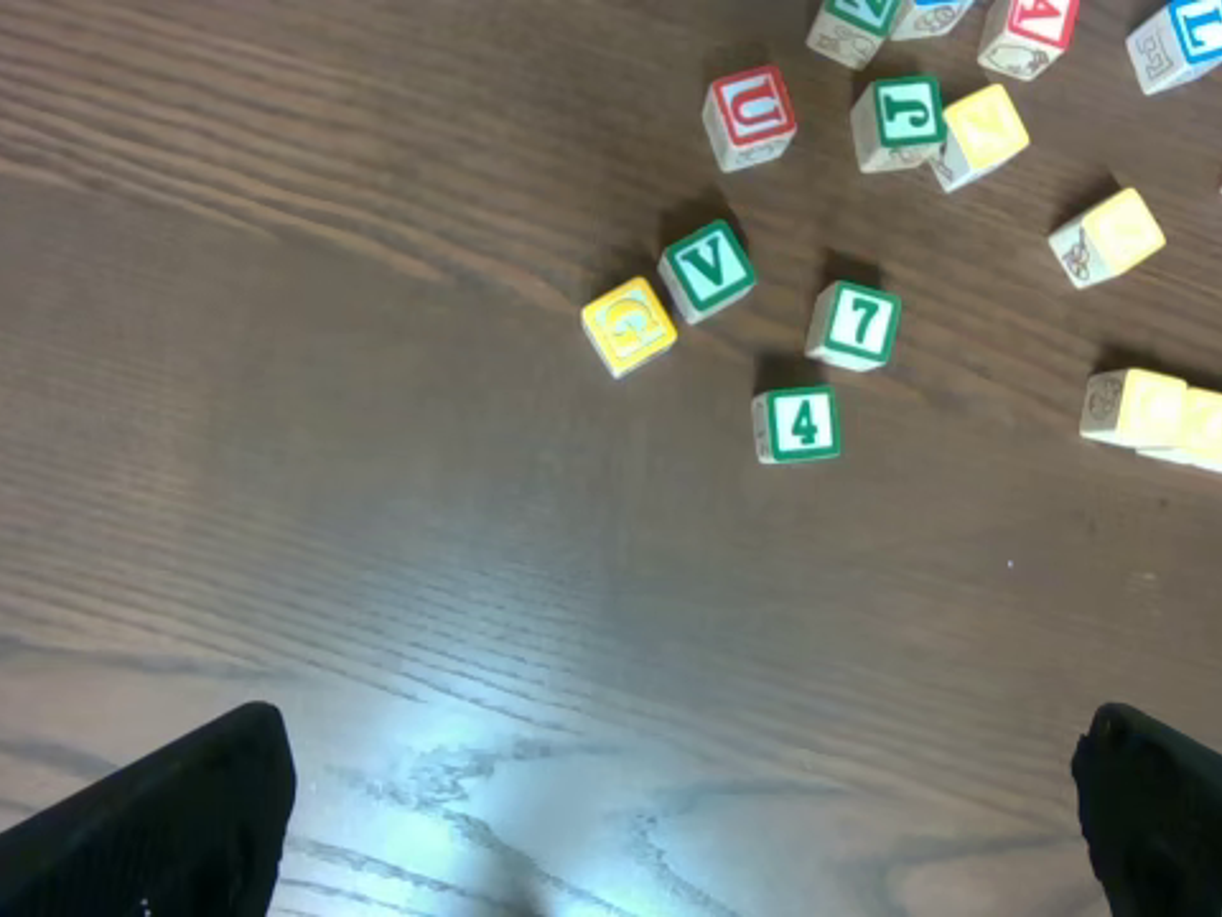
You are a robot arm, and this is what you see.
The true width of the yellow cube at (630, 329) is three centimetres.
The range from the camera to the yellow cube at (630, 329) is thirty-four centimetres.
